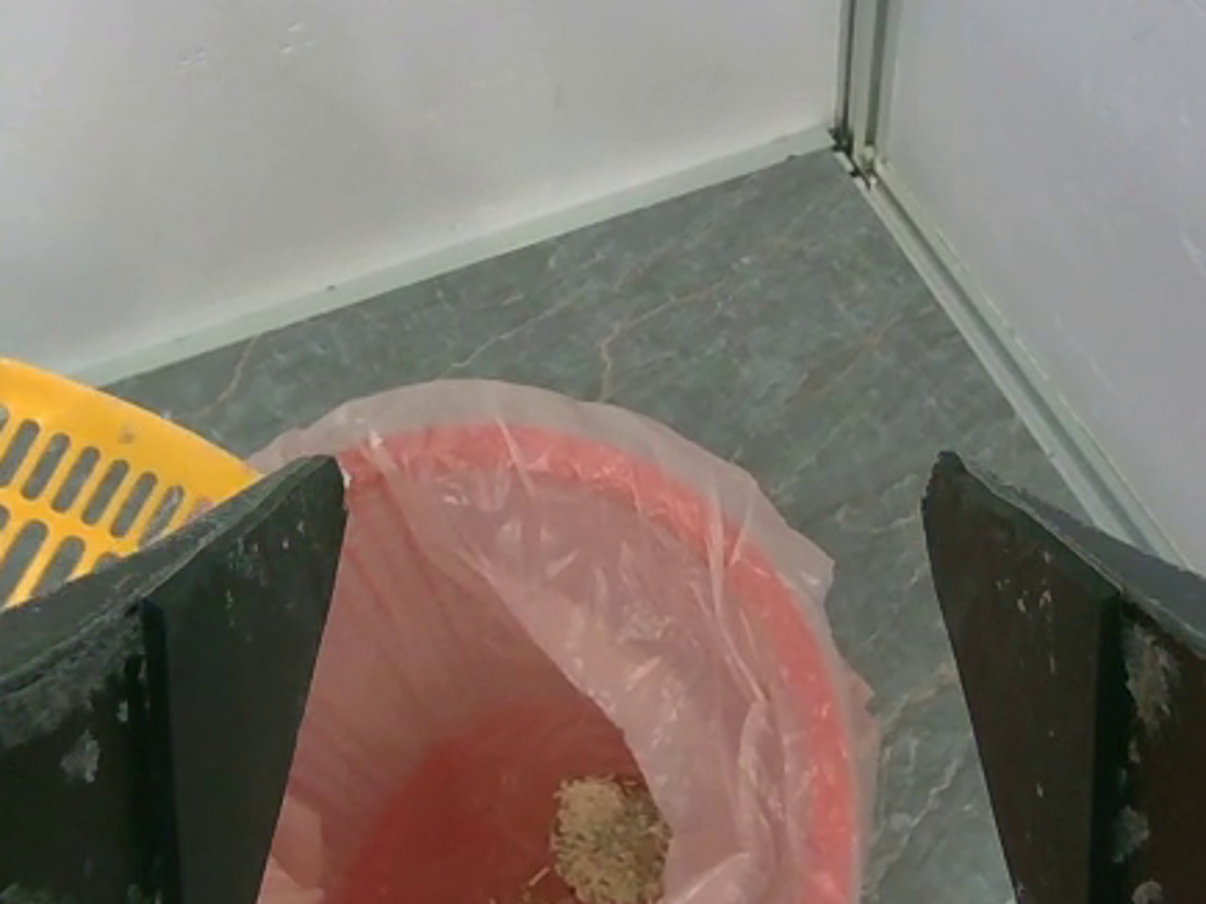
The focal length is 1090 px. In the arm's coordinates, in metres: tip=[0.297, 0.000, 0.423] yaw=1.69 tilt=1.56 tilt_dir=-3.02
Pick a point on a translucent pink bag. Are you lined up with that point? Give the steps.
Translucent pink bag: pixel (578, 600)
Spot straight below the gripper: (721, 861)
Offset right in the picture ≈ -0.049 m
Offset up in the picture ≈ 0.098 m
Picture right, in the arm's axes = (cos(yaw), sin(yaw)) = (cos(1.69), sin(1.69)) = (-0.119, 0.993)
Picture up, in the arm's axes = (-sin(yaw), cos(yaw)) = (-0.993, -0.119)
Move = offset right × picture right + offset up × picture up = -0.049 × (-0.119, 0.993) + 0.098 × (-0.993, -0.119) = (-0.091, -0.060) m
Goal = tip + move = (0.297, 0.000) + (-0.091, -0.060) = (0.206, -0.060) m
Length of the move = √((-0.091)² + (-0.060)²) = 0.109 m
Lined up (within 0.02 m)? 0.109 ≥ 0.02, so no
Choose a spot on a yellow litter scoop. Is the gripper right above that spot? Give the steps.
Yellow litter scoop: pixel (18, 478)
Spot straight below the gripper: (721, 861)
Offset right in the picture ≈ -0.174 m
Offset up in the picture ≈ 0.075 m
Picture right, in the arm's axes = (cos(yaw), sin(yaw)) = (cos(1.69), sin(1.69)) = (-0.119, 0.993)
Picture up, in the arm's axes = (-sin(yaw), cos(yaw)) = (-0.993, -0.119)
Move = offset right × picture right + offset up × picture up = -0.174 × (-0.119, 0.993) + 0.075 × (-0.993, -0.119) = (-0.054, -0.182) m
Goal = tip + move = (0.297, 0.000) + (-0.054, -0.182) = (0.243, -0.182) m
Length of the move = √((-0.054)² + (-0.182)²) = 0.190 m
Lined up (within 0.02 m)? 0.190 ≥ 0.02, so no
